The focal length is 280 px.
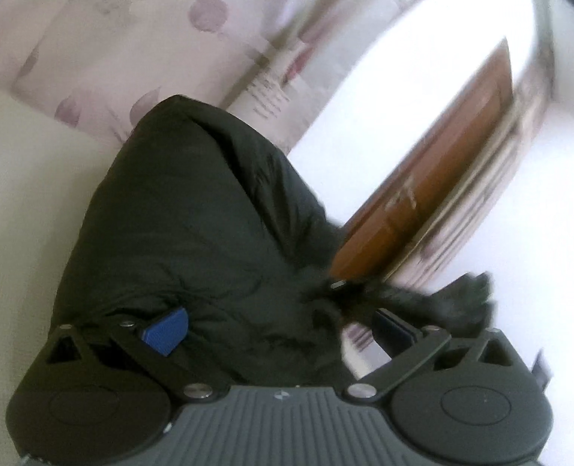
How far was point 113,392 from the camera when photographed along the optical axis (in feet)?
0.159

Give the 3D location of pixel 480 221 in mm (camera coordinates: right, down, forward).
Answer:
(1140, -80, 1338)

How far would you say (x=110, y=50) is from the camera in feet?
1.099

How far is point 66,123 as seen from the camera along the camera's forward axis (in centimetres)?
37.6

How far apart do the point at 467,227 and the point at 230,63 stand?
141.0cm

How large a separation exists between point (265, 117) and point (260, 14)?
23.7cm

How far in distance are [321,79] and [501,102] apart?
1.334m

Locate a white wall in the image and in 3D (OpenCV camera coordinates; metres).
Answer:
(374, 87), at (0.260, -0.436, 0.718)

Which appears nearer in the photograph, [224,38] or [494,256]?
[224,38]

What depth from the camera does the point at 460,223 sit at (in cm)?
124.7

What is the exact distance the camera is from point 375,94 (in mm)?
736

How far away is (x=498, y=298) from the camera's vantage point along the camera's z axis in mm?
1226

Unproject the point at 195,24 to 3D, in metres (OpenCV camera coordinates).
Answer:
(-0.169, -0.393, 0.388)

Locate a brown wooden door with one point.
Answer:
[426, 203]

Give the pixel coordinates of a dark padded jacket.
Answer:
(195, 233)

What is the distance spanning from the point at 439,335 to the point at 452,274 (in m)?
1.628

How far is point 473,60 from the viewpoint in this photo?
2.773ft

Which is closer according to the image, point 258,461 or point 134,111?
point 258,461

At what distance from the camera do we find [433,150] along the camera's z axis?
1.007 meters

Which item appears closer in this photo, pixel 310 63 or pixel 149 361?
pixel 149 361
